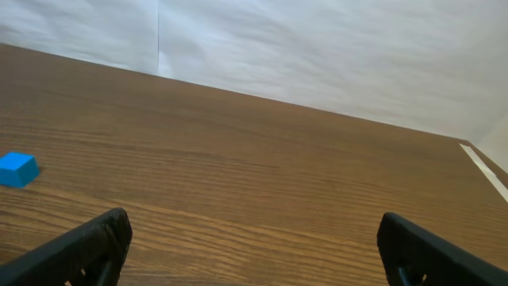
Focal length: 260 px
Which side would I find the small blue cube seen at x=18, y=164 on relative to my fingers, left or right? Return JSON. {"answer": "left"}
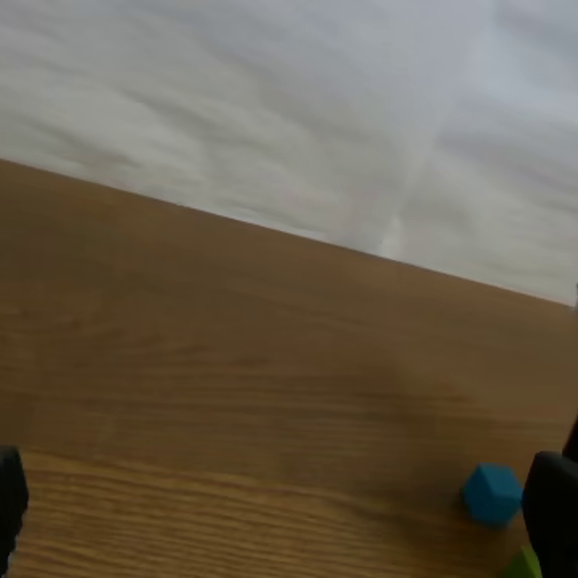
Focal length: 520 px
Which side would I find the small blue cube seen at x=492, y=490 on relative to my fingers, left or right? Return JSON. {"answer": "right"}
